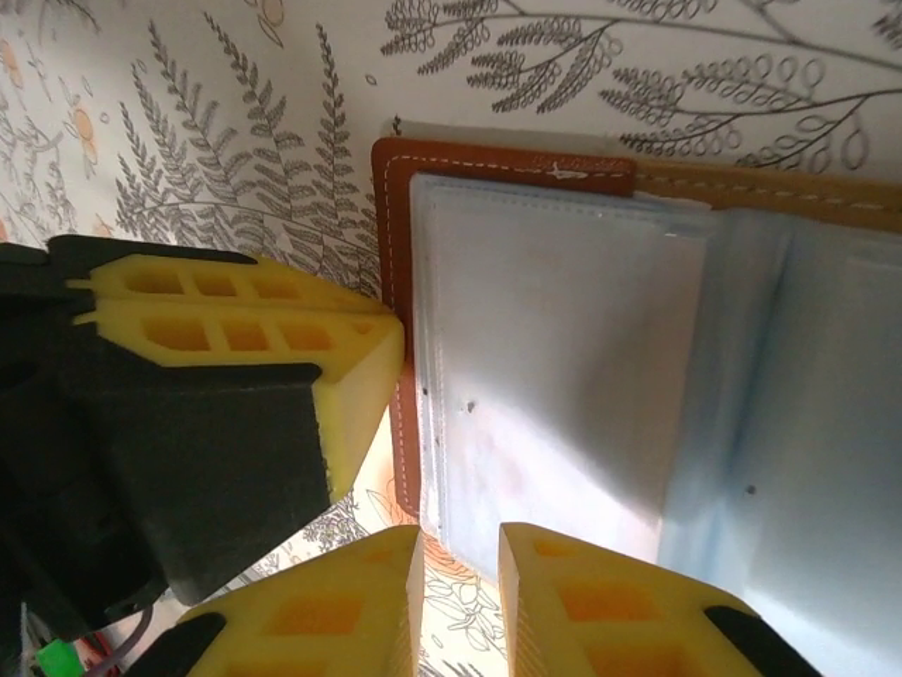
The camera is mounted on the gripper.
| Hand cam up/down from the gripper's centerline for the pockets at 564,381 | Up |
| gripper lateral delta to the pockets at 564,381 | 2.0 centimeters right |
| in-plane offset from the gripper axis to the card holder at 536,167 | 1.4 centimeters right / 5.8 centimeters up |
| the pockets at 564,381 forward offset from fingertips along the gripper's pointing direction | 2.3 centimeters |
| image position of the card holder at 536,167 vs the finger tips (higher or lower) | Higher |
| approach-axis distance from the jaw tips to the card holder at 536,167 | 3.4 centimeters |
